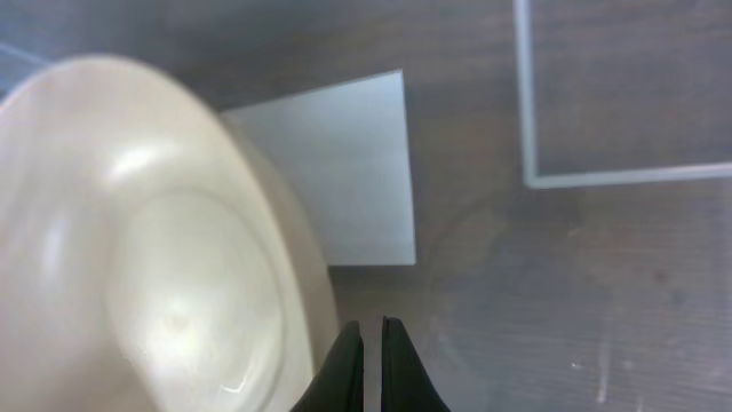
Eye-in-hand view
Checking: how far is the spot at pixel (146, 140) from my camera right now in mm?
177 mm
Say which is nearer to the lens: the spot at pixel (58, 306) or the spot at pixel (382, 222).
the spot at pixel (382, 222)
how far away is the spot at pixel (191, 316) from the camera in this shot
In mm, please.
173 mm
